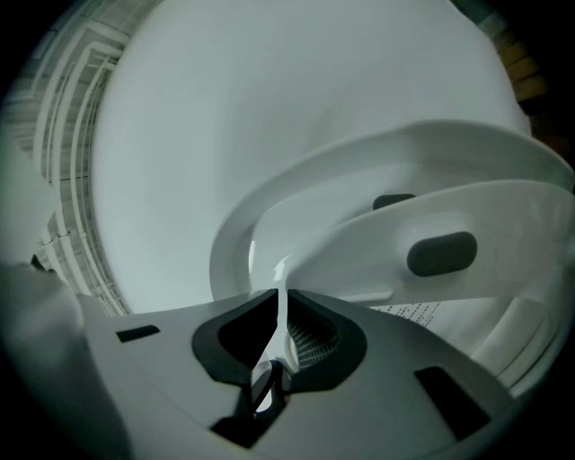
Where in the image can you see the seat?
(386, 238)

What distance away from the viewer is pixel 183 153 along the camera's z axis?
0.679 ft

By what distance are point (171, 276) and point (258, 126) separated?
381 millimetres

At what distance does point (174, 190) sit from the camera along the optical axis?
0.737 feet

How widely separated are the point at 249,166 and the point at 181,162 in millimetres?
163

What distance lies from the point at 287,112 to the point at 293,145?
5.3cm

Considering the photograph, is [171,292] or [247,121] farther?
[171,292]

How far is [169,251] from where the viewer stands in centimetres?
25.3

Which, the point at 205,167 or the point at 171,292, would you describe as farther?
the point at 171,292

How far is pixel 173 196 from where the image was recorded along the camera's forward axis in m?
0.227

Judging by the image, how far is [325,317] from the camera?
0.219 ft

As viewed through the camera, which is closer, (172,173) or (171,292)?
(172,173)

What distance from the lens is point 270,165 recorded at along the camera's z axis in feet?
0.561

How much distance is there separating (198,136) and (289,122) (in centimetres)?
17.2

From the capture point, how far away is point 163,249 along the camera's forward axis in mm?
258

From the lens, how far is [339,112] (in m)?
0.136

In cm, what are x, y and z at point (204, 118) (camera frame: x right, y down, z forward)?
(-15.3, -20.1, 18.3)

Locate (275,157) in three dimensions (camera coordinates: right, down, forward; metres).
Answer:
(-0.017, -0.094, 0.168)
